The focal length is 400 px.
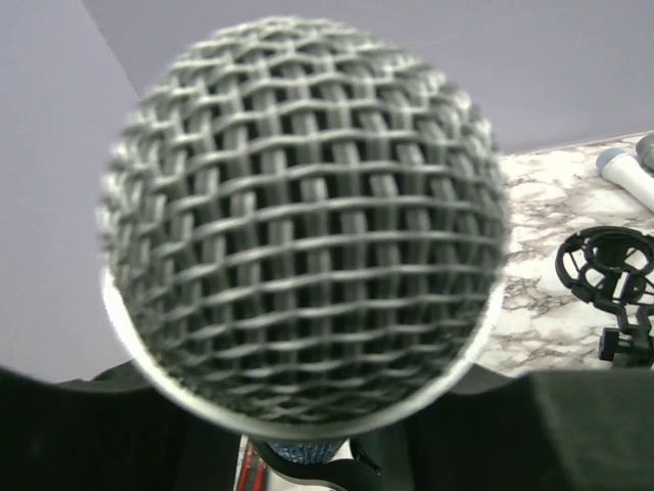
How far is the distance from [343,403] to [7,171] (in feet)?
1.575

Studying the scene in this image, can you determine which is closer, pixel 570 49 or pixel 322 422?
pixel 322 422

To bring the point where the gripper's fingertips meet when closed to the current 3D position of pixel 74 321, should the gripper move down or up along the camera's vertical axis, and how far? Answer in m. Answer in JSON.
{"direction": "down", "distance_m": 0.061}

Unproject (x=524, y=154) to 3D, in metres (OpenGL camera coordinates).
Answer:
(0.366, 0.179, -0.746)

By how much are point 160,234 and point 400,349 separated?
0.039 metres

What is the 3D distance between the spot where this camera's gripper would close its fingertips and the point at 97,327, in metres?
0.437

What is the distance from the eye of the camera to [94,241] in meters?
0.500

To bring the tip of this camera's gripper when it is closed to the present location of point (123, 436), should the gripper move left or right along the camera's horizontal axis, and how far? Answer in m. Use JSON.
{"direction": "left", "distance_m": 0.019}

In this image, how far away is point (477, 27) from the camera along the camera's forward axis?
23.55 inches

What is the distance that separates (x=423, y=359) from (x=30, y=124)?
0.530m

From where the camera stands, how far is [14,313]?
0.379 meters

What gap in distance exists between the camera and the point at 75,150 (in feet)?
1.619

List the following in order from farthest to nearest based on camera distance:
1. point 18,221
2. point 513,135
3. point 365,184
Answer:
point 513,135, point 18,221, point 365,184

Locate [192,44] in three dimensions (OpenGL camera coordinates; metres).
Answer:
(-0.209, 0.314, -0.606)

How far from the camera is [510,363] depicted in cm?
48.9

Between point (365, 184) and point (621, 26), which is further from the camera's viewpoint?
point (621, 26)

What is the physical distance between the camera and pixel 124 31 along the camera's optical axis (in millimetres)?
588

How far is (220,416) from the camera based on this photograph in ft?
0.202

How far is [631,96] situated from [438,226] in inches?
33.34

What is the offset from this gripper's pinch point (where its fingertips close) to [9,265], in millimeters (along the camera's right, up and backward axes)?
(-302, 4, -232)

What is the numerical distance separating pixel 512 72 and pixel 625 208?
0.916 ft

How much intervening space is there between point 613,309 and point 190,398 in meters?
0.355

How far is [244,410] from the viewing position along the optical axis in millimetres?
62

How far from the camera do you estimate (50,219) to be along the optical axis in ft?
1.438

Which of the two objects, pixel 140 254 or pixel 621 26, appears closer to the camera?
pixel 140 254

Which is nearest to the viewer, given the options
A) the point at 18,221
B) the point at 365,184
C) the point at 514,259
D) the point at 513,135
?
the point at 365,184

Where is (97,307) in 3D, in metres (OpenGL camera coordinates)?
(-0.284, -0.070, -0.486)
